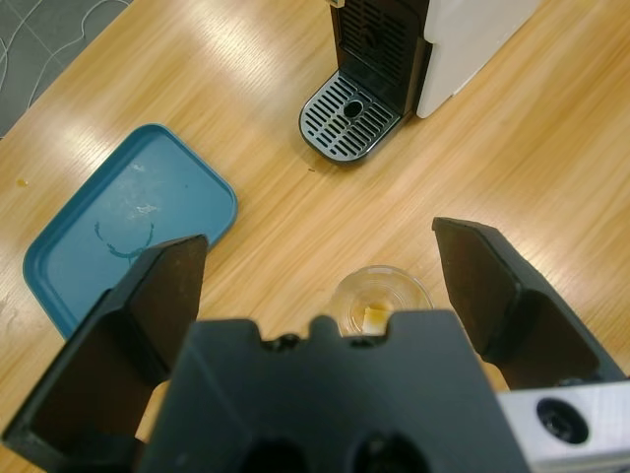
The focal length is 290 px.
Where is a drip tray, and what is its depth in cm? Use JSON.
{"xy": [345, 120], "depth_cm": 28.4}
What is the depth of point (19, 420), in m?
0.049
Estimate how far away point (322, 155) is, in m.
0.285
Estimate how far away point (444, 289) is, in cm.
27.0
